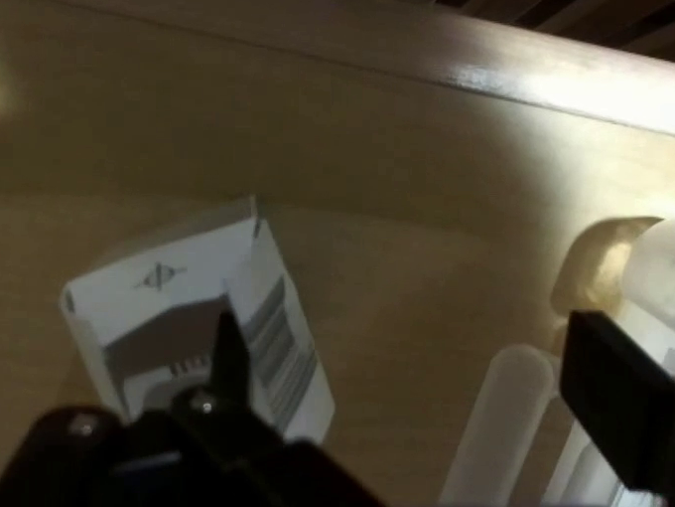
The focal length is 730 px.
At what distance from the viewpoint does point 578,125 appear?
0.849ft

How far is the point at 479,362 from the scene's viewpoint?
269mm

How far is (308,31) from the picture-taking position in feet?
0.80

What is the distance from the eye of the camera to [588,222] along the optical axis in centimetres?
26.5

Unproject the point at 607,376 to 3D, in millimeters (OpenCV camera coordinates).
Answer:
(52, 24, 147)

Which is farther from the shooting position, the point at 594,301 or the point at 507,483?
the point at 594,301

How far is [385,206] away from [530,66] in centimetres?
6.7

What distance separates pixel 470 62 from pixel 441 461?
14.3 cm

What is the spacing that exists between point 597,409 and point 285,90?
0.478 ft

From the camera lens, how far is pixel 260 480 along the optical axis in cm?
9.2

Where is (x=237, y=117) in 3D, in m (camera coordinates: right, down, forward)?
(-0.034, -0.046, 0.245)

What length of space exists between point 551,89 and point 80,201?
0.17 metres

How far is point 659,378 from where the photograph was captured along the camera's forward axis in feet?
0.44

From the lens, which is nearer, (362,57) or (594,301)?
(362,57)

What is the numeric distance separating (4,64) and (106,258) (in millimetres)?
73

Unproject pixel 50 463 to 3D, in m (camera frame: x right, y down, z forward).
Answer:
(-0.041, 0.030, 0.099)

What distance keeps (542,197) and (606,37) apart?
0.619 ft

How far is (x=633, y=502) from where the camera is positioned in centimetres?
27.0

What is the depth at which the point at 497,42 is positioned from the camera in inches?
9.90

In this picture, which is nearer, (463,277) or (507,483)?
(507,483)

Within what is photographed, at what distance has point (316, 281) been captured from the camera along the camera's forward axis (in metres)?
0.26
